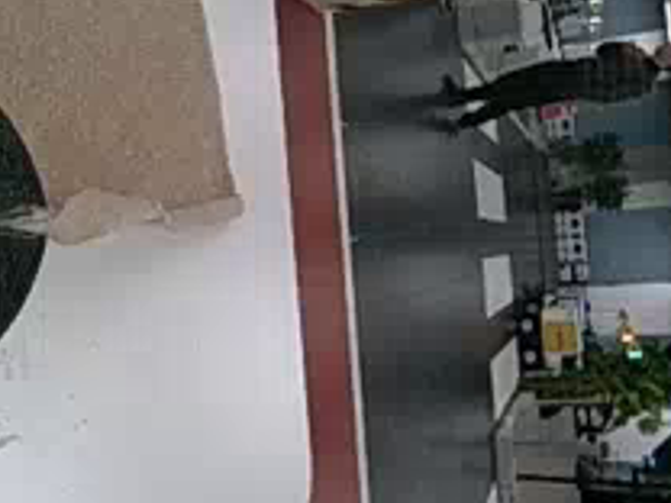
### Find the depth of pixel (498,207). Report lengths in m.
7.766 m

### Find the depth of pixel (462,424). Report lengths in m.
5.239 m

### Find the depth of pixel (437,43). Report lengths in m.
5.440 m

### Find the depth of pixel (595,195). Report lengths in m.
13.793 m

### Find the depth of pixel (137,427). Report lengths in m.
0.378 m

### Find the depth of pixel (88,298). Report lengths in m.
0.349 m

